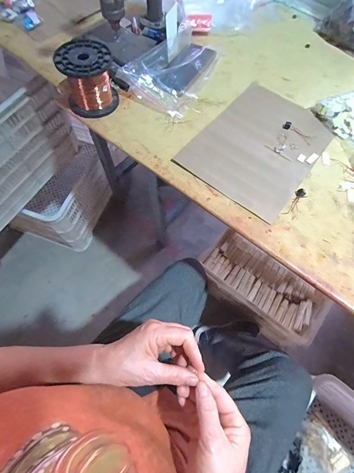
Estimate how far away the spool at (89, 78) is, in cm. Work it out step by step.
Edge pixels: (75, 39), (103, 117)
Physical span: about 15.7 cm
Span in the image = sqrt((103 - 75)^2 + (117 - 39)^2) = 83 px
Focal length: about 260 px
Depth = focal length * physical span / span in the image = 260 * 15.7 / 83 = 49.2 cm
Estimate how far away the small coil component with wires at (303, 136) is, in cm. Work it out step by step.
Edge pixels: (283, 123), (310, 140)
Physical span: about 6.1 cm
Span in the image = sqrt((310 - 283)^2 + (140 - 123)^2) = 32 px
Depth = focal length * physical span / span in the image = 260 * 6.1 / 32 = 49.6 cm
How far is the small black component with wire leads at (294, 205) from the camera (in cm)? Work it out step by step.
Edge pixels: (303, 188), (287, 214)
Physical span: about 5.1 cm
Span in the image = sqrt((303 - 287)^2 + (214 - 188)^2) = 31 px
Depth = focal length * physical span / span in the image = 260 * 5.1 / 31 = 42.8 cm
